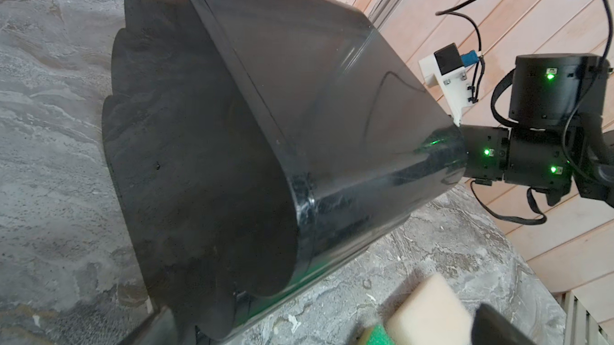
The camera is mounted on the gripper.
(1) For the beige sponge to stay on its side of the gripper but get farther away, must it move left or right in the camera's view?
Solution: right
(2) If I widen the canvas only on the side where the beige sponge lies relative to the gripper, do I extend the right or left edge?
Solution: right
